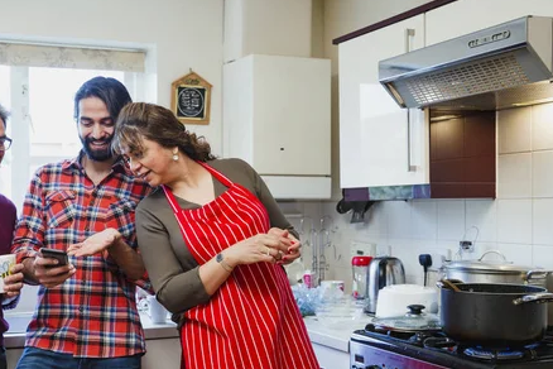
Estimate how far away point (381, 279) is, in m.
2.846
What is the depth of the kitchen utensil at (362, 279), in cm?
322.1
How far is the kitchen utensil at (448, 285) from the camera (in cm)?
208.4
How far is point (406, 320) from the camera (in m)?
2.385
